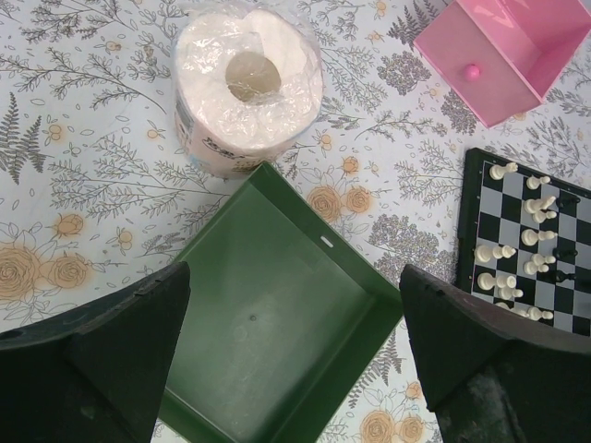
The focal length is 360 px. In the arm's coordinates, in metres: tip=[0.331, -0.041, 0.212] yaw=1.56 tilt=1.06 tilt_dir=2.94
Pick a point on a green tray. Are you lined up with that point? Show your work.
Green tray: pixel (290, 316)
Spot straight below the gripper: (226, 278)
Gap right in the image ≈ 0.062 m
Gap up in the image ≈ -0.035 m
Image right, in the arm's axes = (cos(yaw), sin(yaw)) = (cos(1.56), sin(1.56)) = (0.011, 1.000)
Image up, in the arm's axes = (-sin(yaw), cos(yaw)) = (-1.000, 0.011)
Move = gap right × image right + gap up × image up = 0.062 × (0.011, 1.000) + (-0.035) × (-1.000, 0.011) = (0.036, 0.062) m
New position = tip + move = (0.331, -0.041) + (0.036, 0.062) = (0.367, 0.021) m
Length of the move = √(0.036² + 0.062²) = 0.072 m
Lined up (within 0.02 m)? 0.072 ≥ 0.02, so no
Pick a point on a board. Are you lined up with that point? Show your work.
Board: pixel (493, 216)
Spot straight below the gripper: (226, 278)
Gap right in the image ≈ 0.308 m
Gap up in the image ≈ 0.077 m
Image right, in the arm's axes = (cos(yaw), sin(yaw)) = (cos(1.56), sin(1.56)) = (0.011, 1.000)
Image up, in the arm's axes = (-sin(yaw), cos(yaw)) = (-1.000, 0.011)
Move = gap right × image right + gap up × image up = 0.308 × (0.011, 1.000) + 0.077 × (-1.000, 0.011) = (-0.074, 0.309) m
New position = tip + move = (0.331, -0.041) + (-0.074, 0.309) = (0.257, 0.268) m
Length of the move = √((-0.074)² + 0.309²) = 0.318 m
Lined up (within 0.02 m)? 0.318 ≥ 0.02, so no
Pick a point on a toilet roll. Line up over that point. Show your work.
Toilet roll: pixel (249, 71)
Spot straight below the gripper: (226, 278)
Gap right in the image ≈ -0.004 m
Gap up in the image ≈ 0.146 m
Image right, in the arm's axes = (cos(yaw), sin(yaw)) = (cos(1.56), sin(1.56)) = (0.011, 1.000)
Image up, in the arm's axes = (-sin(yaw), cos(yaw)) = (-1.000, 0.011)
Move = gap right × image right + gap up × image up = -0.004 × (0.011, 1.000) + 0.146 × (-1.000, 0.011) = (-0.146, -0.002) m
New position = tip + move = (0.331, -0.041) + (-0.146, -0.002) = (0.185, -0.043) m
Length of the move = √((-0.146)² + (-0.002)²) = 0.146 m
Lined up before moving (within 0.02 m)? 0.146 ≥ 0.02, so no
